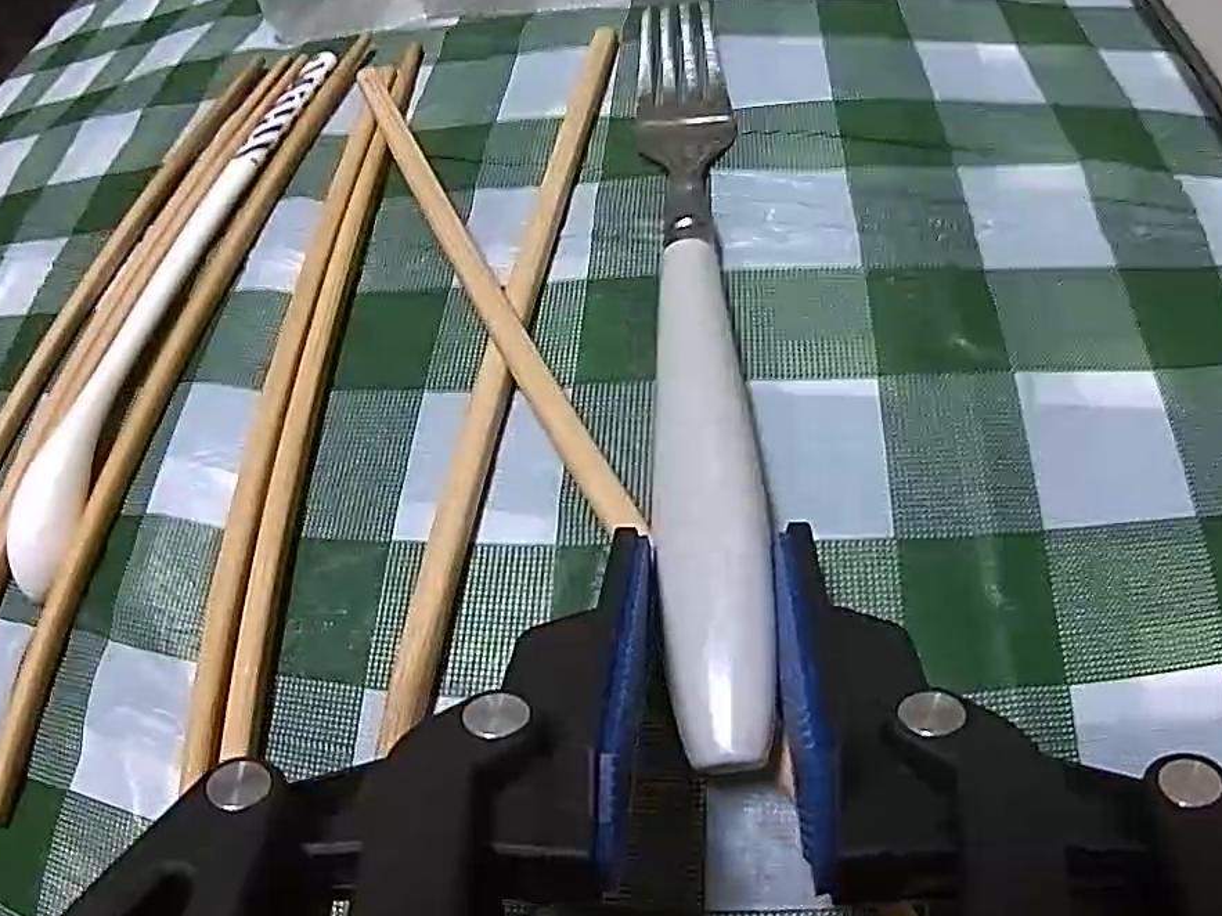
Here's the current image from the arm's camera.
<question>width of the fork handle (m)? Roughly is fine.</question>
<answer>0.02 m</answer>
<question>Which object lies further away from the lens, the chopstick at [420, 652] or the checked cloth?</question>
<answer>the checked cloth</answer>
<question>How far does the fork handle at [712, 508] sit from the checked cloth at [1066, 421] (m)? Roughly is fine.</question>
<answer>0.07 m</answer>
